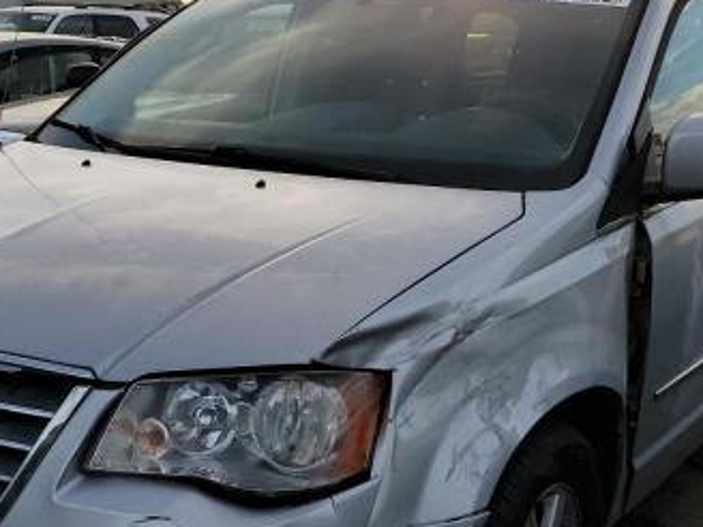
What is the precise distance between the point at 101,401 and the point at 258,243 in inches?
21.9

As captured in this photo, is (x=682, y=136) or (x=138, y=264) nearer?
(x=138, y=264)

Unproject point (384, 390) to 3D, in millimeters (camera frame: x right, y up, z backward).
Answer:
(59, -228, -2068)

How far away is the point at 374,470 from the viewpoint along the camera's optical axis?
2024 mm

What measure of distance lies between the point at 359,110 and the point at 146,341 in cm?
130

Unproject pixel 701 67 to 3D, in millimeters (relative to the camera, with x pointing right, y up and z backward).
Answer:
(1031, 575, -3488)

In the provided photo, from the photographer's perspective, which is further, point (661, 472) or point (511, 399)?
point (661, 472)

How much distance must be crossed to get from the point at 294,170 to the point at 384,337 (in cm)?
94

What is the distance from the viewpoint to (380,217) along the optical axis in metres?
2.55

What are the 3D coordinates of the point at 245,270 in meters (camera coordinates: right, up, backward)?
(-0.21, -0.02, -2.28)

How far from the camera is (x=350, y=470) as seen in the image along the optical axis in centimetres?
202

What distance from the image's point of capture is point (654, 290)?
2973 mm

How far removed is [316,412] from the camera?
203 cm

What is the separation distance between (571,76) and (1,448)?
1.77m

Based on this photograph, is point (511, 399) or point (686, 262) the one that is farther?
point (686, 262)

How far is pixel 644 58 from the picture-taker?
3.07 m

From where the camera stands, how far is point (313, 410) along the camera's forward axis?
2.03m

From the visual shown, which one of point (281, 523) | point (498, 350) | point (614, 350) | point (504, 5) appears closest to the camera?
point (281, 523)

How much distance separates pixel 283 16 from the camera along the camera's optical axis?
12.1 feet

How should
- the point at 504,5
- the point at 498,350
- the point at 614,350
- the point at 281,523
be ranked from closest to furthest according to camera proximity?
the point at 281,523 < the point at 498,350 < the point at 614,350 < the point at 504,5

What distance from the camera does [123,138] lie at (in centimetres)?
335

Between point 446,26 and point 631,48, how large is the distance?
1.75 ft

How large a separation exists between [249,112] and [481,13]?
0.71 meters
